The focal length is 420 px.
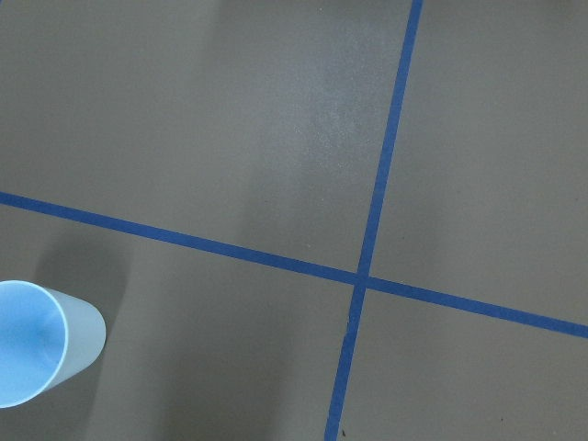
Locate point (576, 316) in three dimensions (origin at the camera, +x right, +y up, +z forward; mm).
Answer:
(234, -81, 350)

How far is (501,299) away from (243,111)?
276 millimetres

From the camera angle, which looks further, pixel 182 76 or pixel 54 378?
pixel 182 76

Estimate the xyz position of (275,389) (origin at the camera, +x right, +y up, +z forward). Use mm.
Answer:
(-15, -135, 337)

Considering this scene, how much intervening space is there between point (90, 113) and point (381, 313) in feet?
1.02

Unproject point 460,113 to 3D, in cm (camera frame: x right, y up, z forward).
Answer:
(15.2, 9.6, 38.6)

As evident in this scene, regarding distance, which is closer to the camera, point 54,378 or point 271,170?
point 54,378

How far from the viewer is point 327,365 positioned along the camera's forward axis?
341 millimetres

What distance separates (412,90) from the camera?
15.37 inches

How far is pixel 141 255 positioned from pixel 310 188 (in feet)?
0.51

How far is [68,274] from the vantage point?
354 mm

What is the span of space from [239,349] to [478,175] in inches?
10.02

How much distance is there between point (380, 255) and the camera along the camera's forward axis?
35.9cm

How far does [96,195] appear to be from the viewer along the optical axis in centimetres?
36.8

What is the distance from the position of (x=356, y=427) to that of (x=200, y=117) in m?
0.29

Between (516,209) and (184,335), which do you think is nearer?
(184,335)

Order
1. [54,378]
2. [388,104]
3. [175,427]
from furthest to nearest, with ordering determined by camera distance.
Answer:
1. [388,104]
2. [175,427]
3. [54,378]

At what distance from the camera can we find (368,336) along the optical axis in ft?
1.14

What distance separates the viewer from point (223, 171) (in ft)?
1.23

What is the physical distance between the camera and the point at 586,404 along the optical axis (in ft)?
1.10

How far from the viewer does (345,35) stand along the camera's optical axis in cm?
40.1

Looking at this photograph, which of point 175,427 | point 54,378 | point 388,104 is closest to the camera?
point 54,378

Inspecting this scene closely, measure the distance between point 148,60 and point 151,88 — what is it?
1.16 inches
